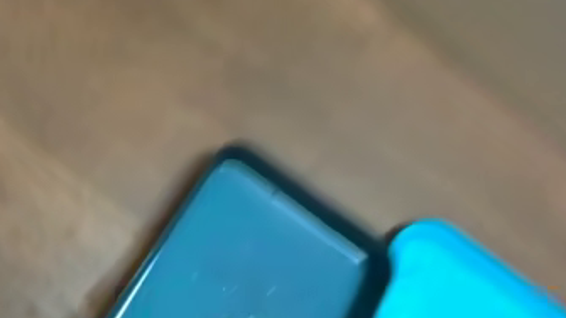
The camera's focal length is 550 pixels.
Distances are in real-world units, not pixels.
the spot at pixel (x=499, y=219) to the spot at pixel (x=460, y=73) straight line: 0.174 m
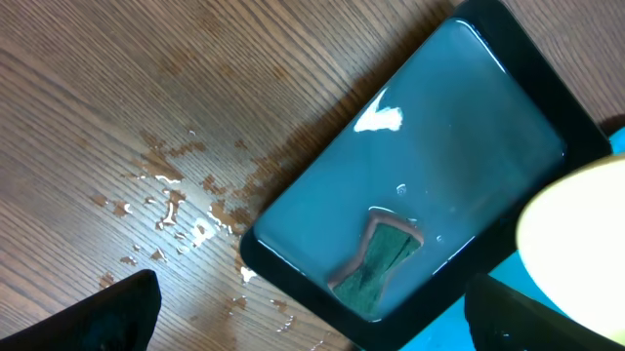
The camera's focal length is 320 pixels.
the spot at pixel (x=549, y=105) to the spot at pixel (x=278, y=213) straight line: 0.247 m
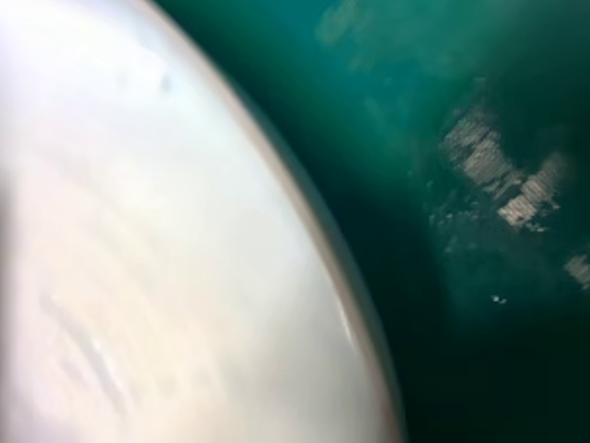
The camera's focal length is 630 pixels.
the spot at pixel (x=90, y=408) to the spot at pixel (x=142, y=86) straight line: 0.063 m
